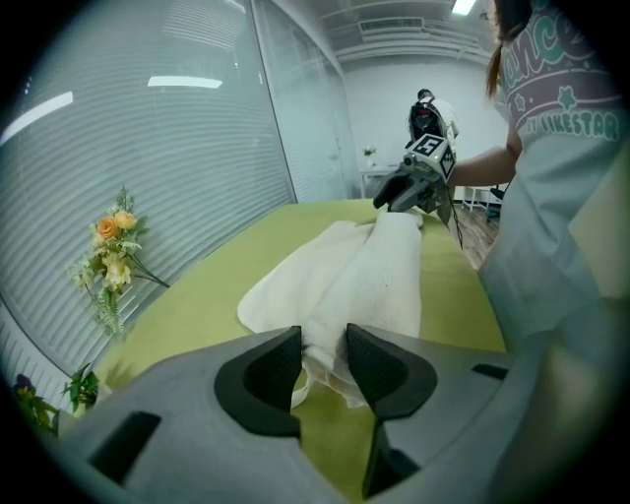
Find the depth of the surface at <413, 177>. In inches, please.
10.3 in
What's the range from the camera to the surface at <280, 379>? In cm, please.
7.5 cm
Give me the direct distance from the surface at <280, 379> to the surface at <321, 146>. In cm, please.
137.0 cm
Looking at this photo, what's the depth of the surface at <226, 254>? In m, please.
0.353 m
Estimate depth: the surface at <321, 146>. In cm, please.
106.6 cm
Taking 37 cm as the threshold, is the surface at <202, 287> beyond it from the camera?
No
